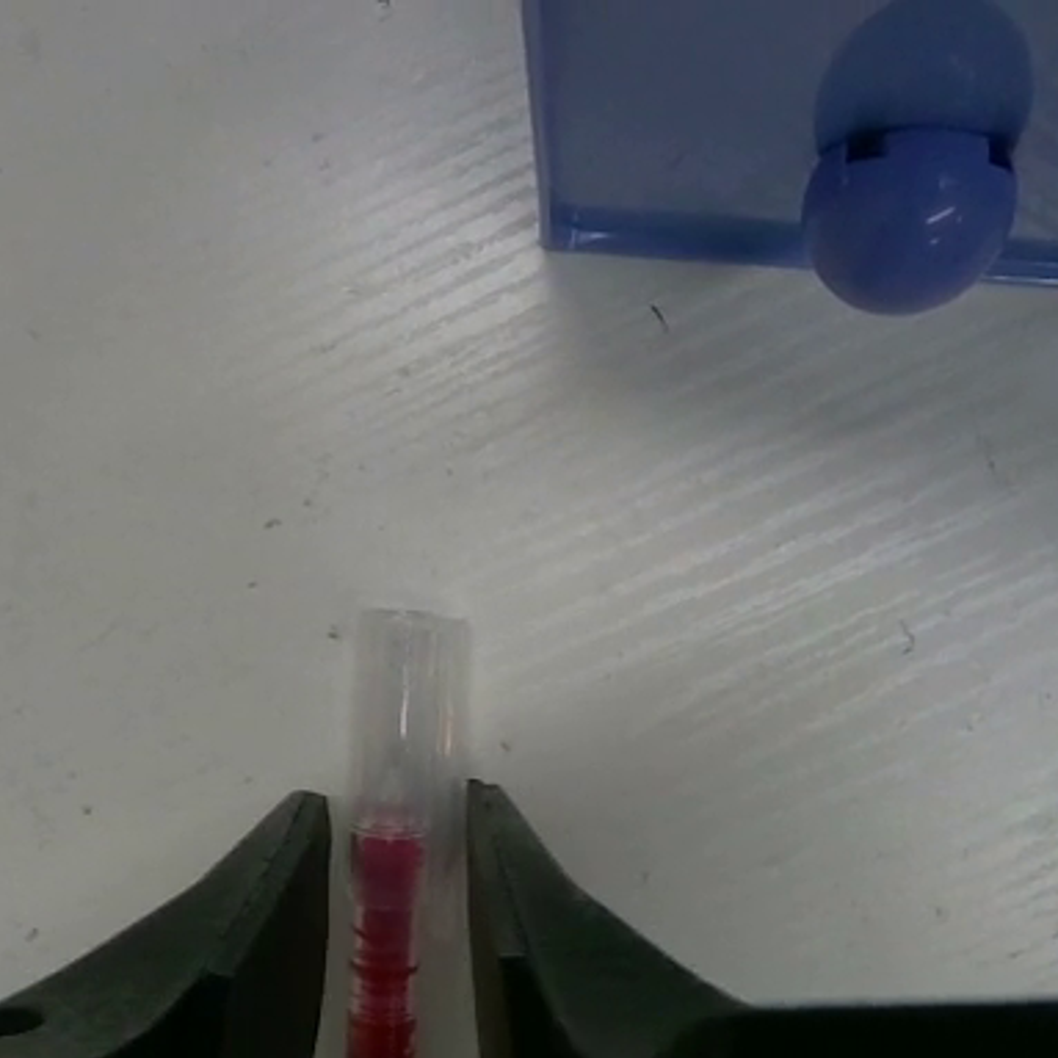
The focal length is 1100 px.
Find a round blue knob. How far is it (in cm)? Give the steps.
Position in the image: (907, 205)
Opposite edges: (805, 220), (1012, 220)
Apparent size = 1012 − 805 = 207 px
Real size ≈ 1.8 cm
Depth = focal length × real size / apparent size = 1100 × 1.8 / 207 = 9.6 cm
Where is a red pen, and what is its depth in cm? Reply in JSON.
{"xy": [410, 650], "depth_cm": 14.9}
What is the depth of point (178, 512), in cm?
15.0
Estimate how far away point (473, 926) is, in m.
0.138
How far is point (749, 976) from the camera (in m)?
0.149
